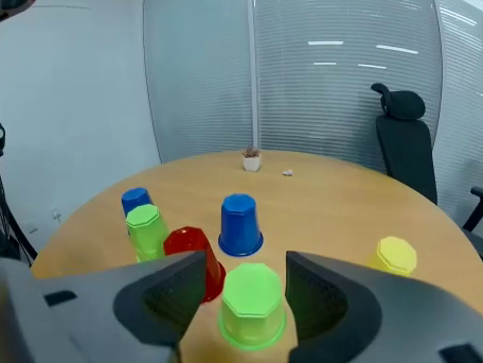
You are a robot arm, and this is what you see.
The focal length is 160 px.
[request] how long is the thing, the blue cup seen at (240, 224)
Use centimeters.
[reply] That's around 9 centimeters.
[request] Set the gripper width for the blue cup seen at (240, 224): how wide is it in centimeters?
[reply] Something like 5 centimeters.
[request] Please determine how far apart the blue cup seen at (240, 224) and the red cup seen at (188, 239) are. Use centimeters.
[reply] I'd say 8 centimeters.
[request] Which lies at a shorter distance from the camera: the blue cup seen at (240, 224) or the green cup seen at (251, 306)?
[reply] Going with the green cup.
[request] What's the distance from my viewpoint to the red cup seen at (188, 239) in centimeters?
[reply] Approximately 16 centimeters.
